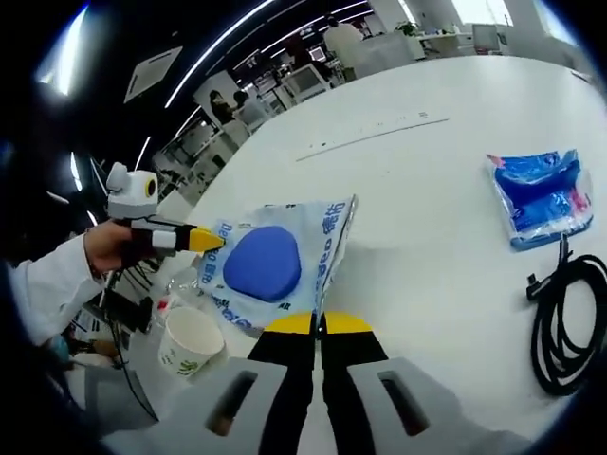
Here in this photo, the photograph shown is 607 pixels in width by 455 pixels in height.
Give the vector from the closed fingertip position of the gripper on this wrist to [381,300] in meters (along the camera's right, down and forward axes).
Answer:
(0.042, 0.006, 0.014)

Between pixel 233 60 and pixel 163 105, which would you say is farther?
pixel 233 60

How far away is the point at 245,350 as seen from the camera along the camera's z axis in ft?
0.552

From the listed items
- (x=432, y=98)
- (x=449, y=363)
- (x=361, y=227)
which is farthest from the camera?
(x=432, y=98)

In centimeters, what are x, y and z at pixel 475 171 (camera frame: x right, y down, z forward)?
(17.5, -5.5, 15.9)

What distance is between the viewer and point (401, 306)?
130 mm

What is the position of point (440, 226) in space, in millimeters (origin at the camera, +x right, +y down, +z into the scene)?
(112, 4, 151)

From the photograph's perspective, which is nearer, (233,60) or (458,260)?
(458,260)

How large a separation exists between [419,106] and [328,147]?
0.202m

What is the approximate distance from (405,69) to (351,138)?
0.544 meters

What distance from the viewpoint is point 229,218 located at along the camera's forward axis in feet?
1.259

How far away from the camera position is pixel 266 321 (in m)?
0.150

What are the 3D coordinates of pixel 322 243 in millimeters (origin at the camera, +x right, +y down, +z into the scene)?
(7, 15, 143)

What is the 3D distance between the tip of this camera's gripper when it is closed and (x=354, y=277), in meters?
0.047

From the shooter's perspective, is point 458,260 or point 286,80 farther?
point 286,80

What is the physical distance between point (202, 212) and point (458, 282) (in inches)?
23.63

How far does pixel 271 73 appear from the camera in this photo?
2.649m

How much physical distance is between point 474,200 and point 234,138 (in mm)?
3779

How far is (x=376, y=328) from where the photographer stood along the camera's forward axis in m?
0.129

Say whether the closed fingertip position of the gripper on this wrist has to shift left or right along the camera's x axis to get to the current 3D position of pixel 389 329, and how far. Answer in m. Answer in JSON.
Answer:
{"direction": "right", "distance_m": 0.044}

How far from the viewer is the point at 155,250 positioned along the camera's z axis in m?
0.193

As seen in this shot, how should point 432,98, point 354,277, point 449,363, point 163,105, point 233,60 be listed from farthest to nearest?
point 233,60 > point 163,105 > point 432,98 > point 354,277 > point 449,363

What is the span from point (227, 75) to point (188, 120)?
166.4 centimetres

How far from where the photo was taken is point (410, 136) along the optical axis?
0.253 m

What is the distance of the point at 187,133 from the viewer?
4.350 meters

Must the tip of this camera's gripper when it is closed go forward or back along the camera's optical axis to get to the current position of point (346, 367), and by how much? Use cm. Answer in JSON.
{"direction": "back", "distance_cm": 7.0}

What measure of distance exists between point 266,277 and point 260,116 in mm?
2943
